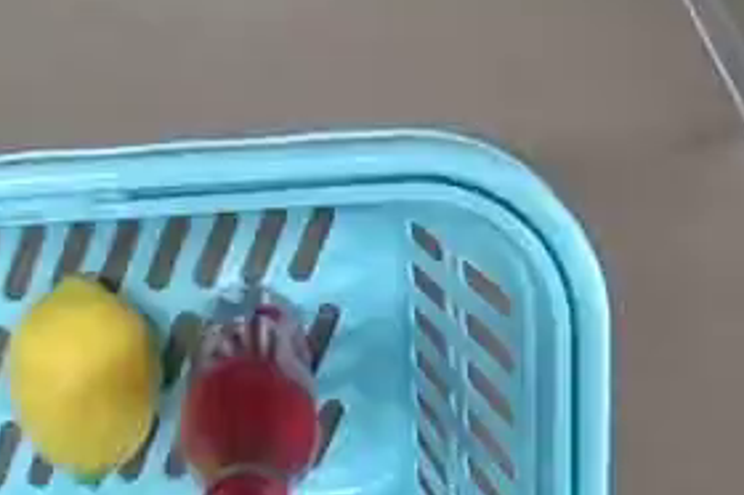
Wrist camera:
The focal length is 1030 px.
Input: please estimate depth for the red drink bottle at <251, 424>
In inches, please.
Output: 13.6 in
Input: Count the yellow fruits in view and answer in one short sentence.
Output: There is one yellow fruit in view.
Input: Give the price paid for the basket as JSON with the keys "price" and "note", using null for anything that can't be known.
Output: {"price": null, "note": "The photo doesn't show what the basket cost."}
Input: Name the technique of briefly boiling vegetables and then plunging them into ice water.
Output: Blanching
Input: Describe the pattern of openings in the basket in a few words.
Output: Rows of slanted, elongated slots
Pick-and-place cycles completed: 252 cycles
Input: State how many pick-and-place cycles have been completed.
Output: 252 cycles
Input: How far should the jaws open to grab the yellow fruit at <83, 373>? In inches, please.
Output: 3.0 in
